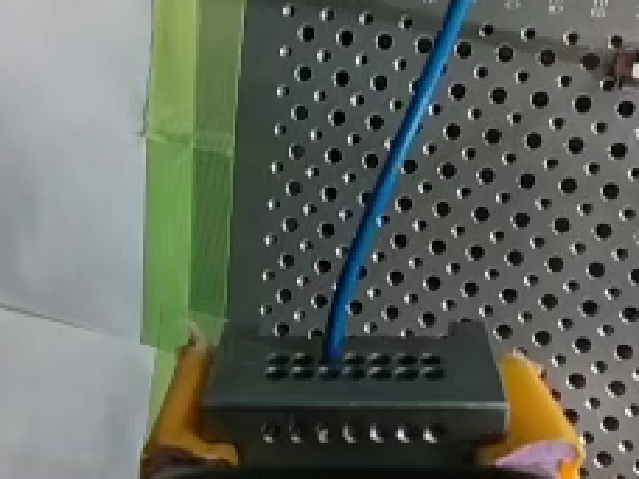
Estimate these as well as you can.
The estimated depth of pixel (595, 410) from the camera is 43.5 centimetres.
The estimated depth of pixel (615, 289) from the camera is 42.4 centimetres.
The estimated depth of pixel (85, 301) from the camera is 49.7 centimetres.
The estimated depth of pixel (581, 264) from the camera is 42.2 centimetres.
